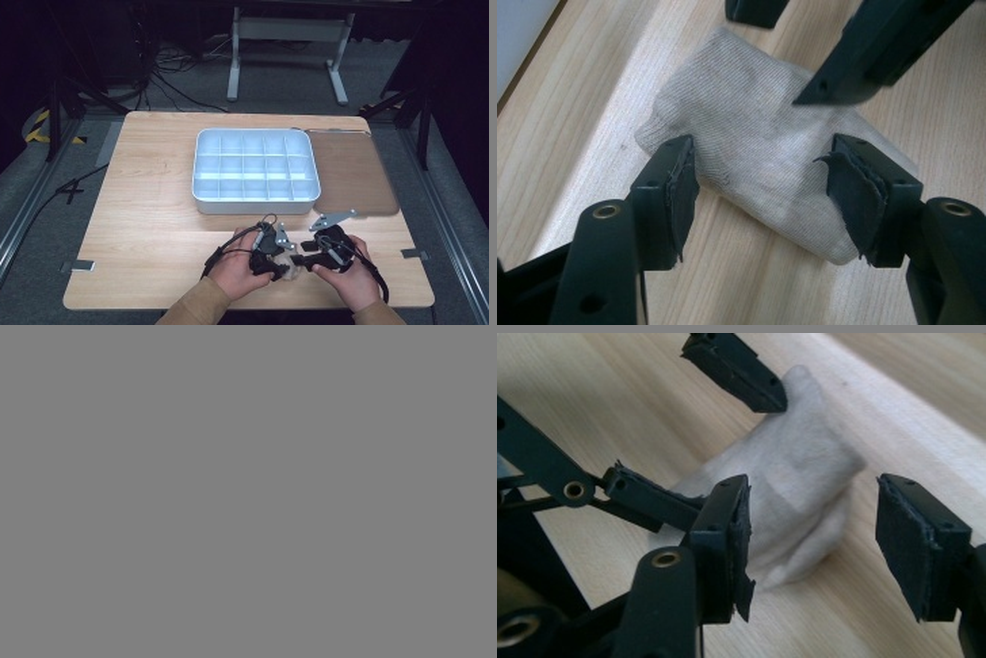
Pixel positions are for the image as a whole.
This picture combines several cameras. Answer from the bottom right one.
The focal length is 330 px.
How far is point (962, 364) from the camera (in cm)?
15.0
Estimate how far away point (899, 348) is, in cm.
15.8
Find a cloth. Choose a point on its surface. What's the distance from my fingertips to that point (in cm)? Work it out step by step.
Where the fingertips would meet: at (811, 495), depth: about 11.2 cm
Cloth: at (799, 457), depth: about 9.3 cm
Ahead = object depth - fingertip depth = 9.3 - 11.2 = -1.9 cm
Right of the fingertips: about -0.5 cm
Down from the fingertips: about -1.2 cm
Total distance = sqrt(ahead^2 + right^2 + down^2) = sqrt((-1.9)^2 + (-0.5)^2 + (-1.2)^2) = 2.3 cm
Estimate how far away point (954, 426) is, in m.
0.142
